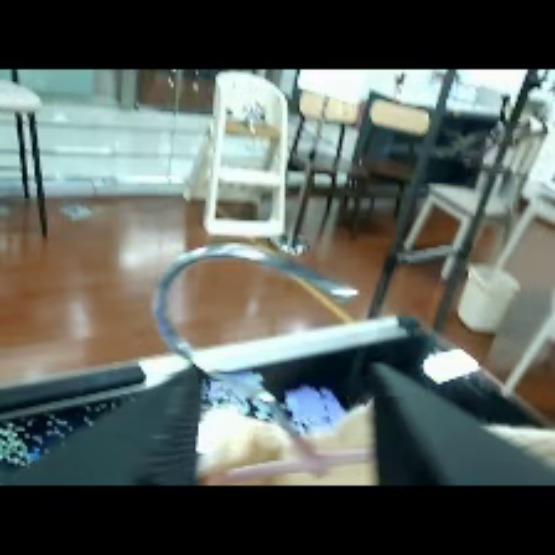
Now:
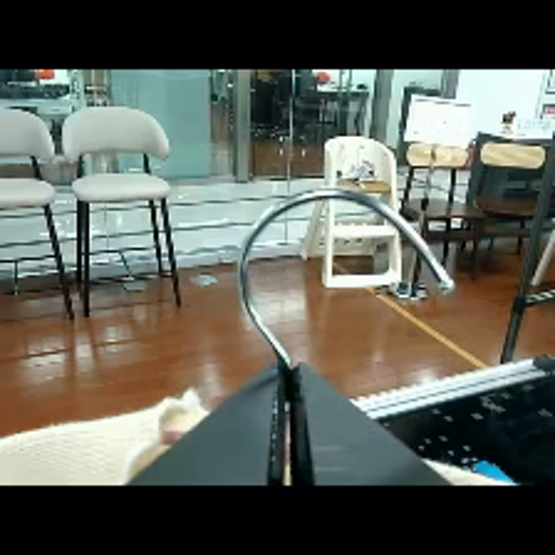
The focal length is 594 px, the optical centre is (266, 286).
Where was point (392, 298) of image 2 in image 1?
[273, 249]
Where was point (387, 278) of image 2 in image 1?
[269, 228]
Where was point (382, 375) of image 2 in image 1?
[256, 325]
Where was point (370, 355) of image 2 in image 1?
[246, 305]
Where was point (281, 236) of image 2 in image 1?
[164, 173]
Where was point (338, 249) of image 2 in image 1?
[222, 192]
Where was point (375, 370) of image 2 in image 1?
[249, 319]
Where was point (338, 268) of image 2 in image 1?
[220, 212]
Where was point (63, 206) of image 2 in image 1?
out of view
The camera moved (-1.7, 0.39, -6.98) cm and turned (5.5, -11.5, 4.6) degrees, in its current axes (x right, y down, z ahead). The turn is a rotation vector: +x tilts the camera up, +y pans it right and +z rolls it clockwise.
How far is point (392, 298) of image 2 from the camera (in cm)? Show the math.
Match in image 1: (273, 249)
Lens distortion: small
With the camera's turn undone = (273, 249) rotated by (-5.5, 11.5, -4.6) degrees = (393, 301)
Disparity in y = 301 − 298 = 3 px, too small to triangulate
Estimated depth ≈ 307.5 cm
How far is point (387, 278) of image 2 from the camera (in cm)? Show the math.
Match in image 1: (269, 228)
Lens distortion: small
With the camera's turn undone = (269, 228) rotated by (-5.5, 11.5, -4.6) degrees = (387, 280)
Disparity in y = 280 − 278 = 2 px, too small to triangulate
Estimated depth ≈ 327.5 cm
